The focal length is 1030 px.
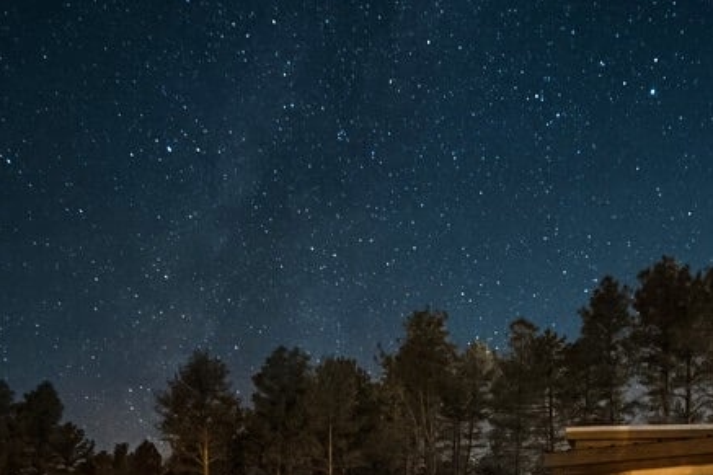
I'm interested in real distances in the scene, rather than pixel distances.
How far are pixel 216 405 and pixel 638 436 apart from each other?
29641 millimetres

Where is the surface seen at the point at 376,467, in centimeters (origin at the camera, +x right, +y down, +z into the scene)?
(96, 1130, 4986)

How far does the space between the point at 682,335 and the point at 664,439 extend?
68.2ft

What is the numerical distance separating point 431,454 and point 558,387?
682 cm

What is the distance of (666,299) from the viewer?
38450 millimetres

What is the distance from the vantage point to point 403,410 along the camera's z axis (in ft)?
160

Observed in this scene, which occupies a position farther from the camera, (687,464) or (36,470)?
(36,470)

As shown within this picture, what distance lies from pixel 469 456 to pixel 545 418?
4.71 m

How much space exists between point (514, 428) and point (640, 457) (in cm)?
3222

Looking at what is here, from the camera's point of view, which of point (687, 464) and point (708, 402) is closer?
point (687, 464)

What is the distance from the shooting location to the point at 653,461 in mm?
15905

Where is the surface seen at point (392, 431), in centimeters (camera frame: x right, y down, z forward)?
(166, 898, 4703)

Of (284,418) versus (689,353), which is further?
(284,418)

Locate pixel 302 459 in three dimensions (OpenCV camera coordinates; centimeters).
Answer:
(-242, 998, 4563)

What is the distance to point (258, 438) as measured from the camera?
46.9 m

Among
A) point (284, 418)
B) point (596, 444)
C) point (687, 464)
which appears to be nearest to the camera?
point (687, 464)

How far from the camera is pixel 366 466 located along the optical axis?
49.2 meters

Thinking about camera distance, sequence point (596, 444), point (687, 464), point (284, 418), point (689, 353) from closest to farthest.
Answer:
point (687, 464) → point (596, 444) → point (689, 353) → point (284, 418)

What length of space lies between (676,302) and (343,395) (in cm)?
1550

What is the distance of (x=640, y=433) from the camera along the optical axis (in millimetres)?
18504

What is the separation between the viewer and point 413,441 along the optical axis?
48776 mm

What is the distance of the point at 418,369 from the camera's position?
48.5m

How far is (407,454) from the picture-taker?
47281 mm
